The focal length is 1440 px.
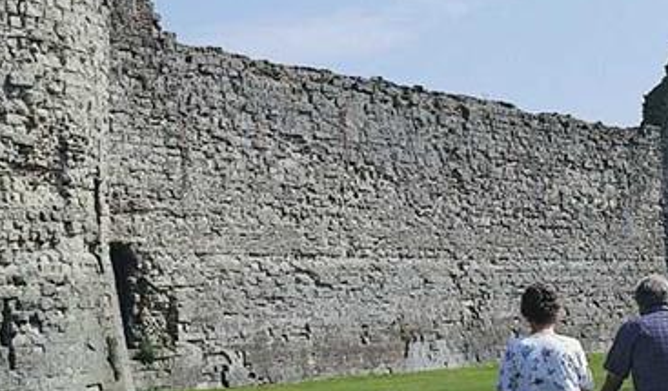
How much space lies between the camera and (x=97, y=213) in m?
17.1

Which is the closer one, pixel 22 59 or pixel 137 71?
pixel 22 59

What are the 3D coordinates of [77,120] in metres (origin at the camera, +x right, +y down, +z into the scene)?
(-2.95, -0.86, 16.45)

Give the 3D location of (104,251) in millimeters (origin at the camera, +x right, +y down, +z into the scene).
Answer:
(-2800, 689, 17456)

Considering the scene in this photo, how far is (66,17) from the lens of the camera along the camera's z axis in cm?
1638

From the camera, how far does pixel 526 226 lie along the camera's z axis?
30865 mm

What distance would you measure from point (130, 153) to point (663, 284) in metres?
13.3

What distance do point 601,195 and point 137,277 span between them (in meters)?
15.5

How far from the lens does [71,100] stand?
644 inches

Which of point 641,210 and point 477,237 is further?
point 641,210

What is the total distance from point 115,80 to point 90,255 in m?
4.69

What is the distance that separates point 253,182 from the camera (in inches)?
924

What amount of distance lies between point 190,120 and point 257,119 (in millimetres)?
1880

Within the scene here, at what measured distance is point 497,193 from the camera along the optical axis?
3010 cm

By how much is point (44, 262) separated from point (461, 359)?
1417cm

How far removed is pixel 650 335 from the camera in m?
8.42

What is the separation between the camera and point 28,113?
15711 mm

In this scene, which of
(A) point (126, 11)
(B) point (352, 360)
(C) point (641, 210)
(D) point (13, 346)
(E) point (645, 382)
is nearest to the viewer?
(E) point (645, 382)

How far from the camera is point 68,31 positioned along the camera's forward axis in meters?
16.4

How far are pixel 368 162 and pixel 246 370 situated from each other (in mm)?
5481

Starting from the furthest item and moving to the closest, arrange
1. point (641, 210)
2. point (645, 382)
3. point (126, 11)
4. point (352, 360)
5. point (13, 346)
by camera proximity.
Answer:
point (641, 210), point (352, 360), point (126, 11), point (13, 346), point (645, 382)

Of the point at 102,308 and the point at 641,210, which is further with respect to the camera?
the point at 641,210

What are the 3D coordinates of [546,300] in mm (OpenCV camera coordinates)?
(1238, 615, 8421)
